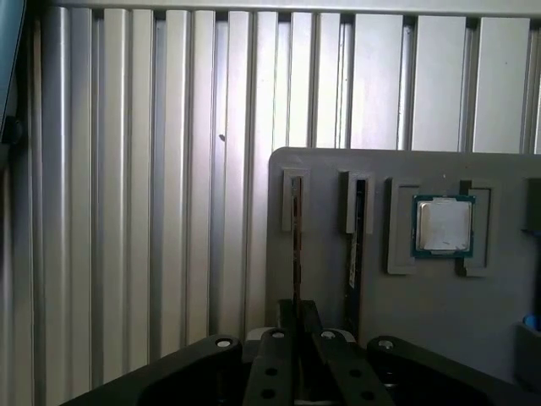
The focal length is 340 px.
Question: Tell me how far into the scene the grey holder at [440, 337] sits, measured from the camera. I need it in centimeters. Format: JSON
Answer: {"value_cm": 20.9}

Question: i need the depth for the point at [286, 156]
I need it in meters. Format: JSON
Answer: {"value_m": 0.205}

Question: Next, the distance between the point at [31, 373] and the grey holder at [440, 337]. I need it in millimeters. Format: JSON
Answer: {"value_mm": 270}

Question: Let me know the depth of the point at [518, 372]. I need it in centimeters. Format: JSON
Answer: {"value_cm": 20.7}

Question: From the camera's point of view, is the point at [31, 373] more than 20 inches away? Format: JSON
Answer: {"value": false}

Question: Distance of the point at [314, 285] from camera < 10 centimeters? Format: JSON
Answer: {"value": false}

